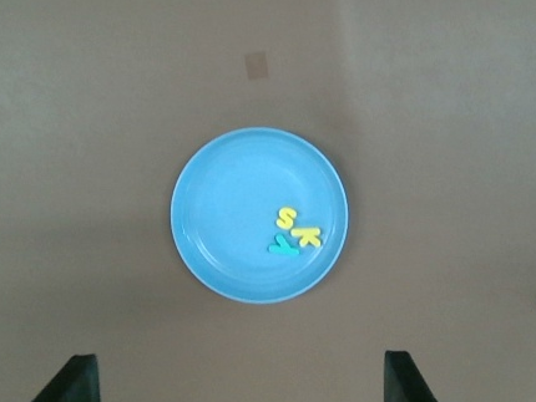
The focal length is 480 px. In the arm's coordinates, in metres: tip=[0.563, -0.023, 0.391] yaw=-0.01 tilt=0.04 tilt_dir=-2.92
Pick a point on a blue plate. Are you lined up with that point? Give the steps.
Blue plate: at (258, 214)
Where the gripper would land: (280, 200)
Offset right in the picture ≈ -0.025 m
Offset up in the picture ≈ -0.015 m
Picture right, in the arm's axes = (cos(yaw), sin(yaw)) = (cos(-0.01), sin(-0.01)) = (1.000, -0.010)
Picture up, in the arm's axes = (-sin(yaw), cos(yaw)) = (0.010, 1.000)
Move = offset right * picture right + offset up * picture up = -0.025 * (1.000, -0.010) + (-0.015) * (0.010, 1.000) = (-0.025, -0.015) m
New position = tip + move = (0.563, -0.023) + (-0.025, -0.015) = (0.538, -0.038) m
Length of the move = sqrt((-0.025)^2 + (-0.015)^2) = 0.029 m
Lined up (within 0.02 m)? 0.029 >= 0.02, so no
